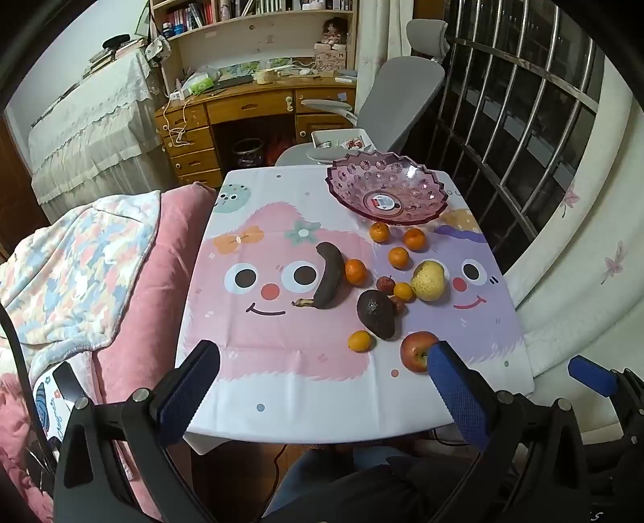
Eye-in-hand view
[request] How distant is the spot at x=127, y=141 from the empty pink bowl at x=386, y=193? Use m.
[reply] 1.483 metres
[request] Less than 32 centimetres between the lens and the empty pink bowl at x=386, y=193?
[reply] No
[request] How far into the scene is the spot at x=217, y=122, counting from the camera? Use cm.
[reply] 111.8 centimetres
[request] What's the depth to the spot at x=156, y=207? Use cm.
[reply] 74.3 centimetres
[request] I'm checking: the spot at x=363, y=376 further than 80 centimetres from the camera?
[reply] No
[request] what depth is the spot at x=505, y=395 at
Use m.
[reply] 0.065 metres
